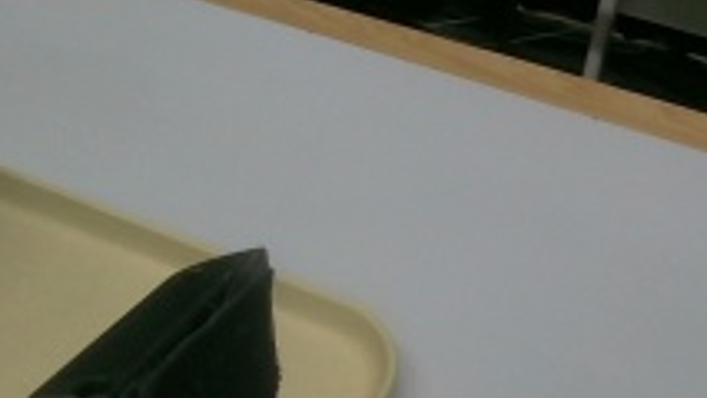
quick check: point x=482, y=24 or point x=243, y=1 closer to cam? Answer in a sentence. Point x=243, y=1 is in front.
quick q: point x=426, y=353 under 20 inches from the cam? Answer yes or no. Yes
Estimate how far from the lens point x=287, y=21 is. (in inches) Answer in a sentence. That's 22.4 inches.
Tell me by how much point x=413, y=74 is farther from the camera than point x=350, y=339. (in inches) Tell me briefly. 7.7 inches.
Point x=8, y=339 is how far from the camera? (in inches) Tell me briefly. Looks like 10.5 inches.
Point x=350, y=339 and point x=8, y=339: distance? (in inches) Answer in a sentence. It's about 4.6 inches.
